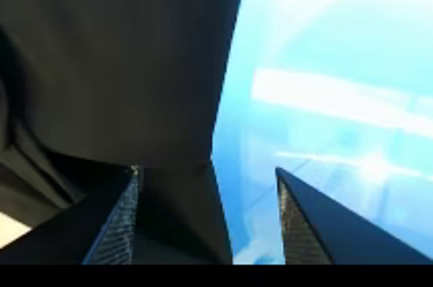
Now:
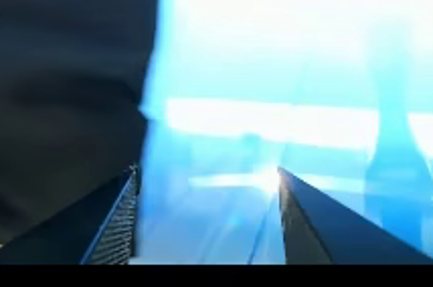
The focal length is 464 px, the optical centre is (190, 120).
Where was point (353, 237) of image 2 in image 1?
on the gripper
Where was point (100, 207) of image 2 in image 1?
on the gripper
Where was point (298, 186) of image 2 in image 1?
on the gripper
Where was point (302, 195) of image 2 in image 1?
on the gripper
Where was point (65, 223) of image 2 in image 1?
on the gripper
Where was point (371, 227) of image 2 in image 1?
on the gripper
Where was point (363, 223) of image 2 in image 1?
on the gripper
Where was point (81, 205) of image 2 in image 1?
on the gripper
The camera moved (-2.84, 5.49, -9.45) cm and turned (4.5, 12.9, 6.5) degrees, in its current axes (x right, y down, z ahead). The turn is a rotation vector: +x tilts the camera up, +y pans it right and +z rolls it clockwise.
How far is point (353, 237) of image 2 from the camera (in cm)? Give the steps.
Match in image 1: it moves with the camera, so can't triangulate
Estimated depth: about 11.2 cm
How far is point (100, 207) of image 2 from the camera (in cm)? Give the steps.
Match in image 1: it moves with the camera, so can't triangulate
Estimated depth: about 13.0 cm
